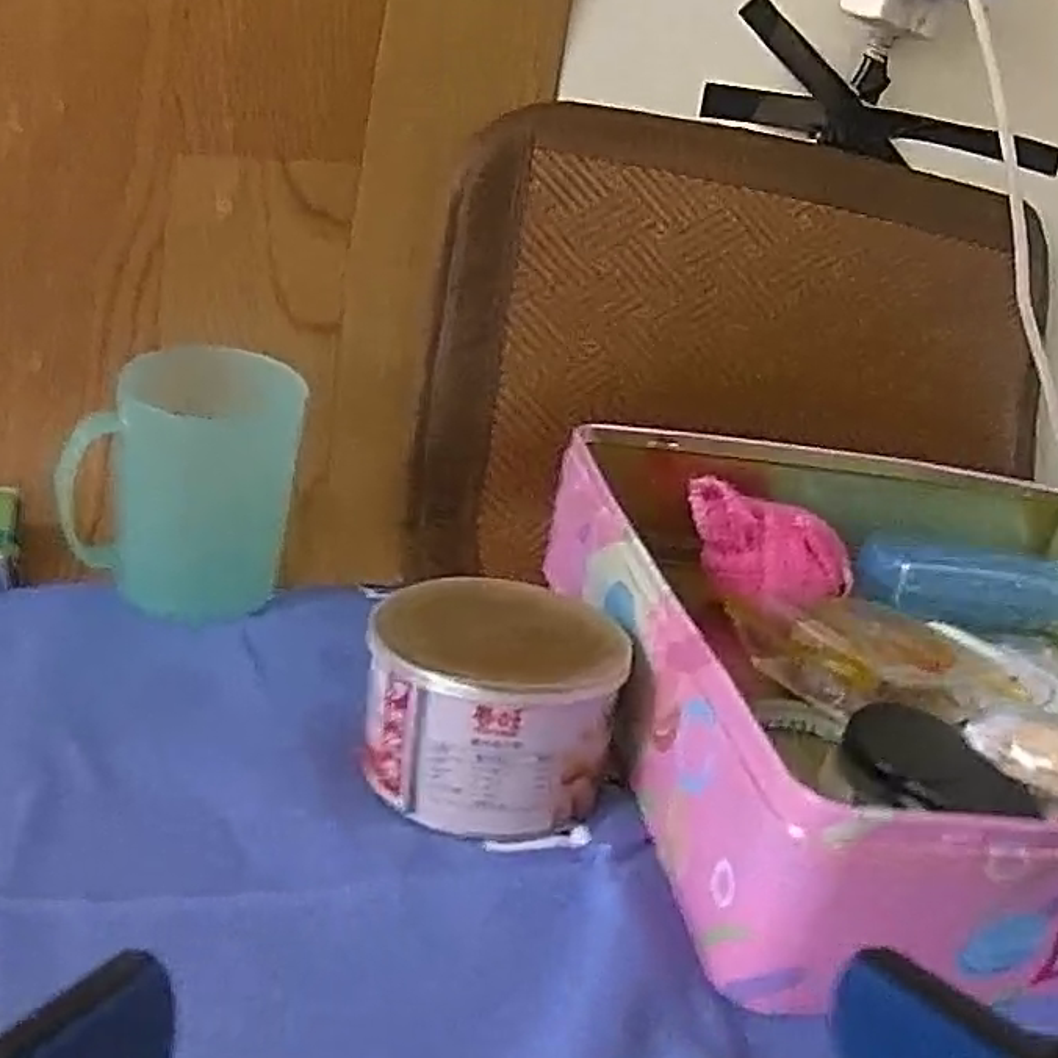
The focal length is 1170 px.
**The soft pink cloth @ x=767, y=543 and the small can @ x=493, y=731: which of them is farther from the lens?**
The soft pink cloth.

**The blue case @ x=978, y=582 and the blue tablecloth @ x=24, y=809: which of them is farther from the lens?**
The blue case.

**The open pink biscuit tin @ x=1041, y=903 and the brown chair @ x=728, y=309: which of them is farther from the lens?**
The brown chair.

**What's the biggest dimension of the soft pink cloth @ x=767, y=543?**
7.3 cm.

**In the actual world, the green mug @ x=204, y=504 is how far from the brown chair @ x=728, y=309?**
26.8 cm.

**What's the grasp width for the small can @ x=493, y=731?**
7.6 cm.

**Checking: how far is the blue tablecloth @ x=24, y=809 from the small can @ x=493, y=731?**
14.6 cm.

